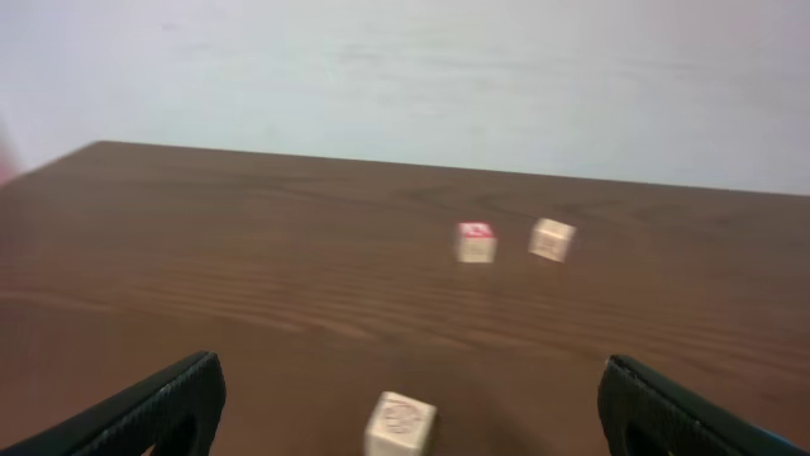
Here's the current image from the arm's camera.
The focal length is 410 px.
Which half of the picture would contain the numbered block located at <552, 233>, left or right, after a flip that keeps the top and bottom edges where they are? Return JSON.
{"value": "left"}
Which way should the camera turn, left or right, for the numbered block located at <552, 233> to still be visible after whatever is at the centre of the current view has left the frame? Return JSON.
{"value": "right"}
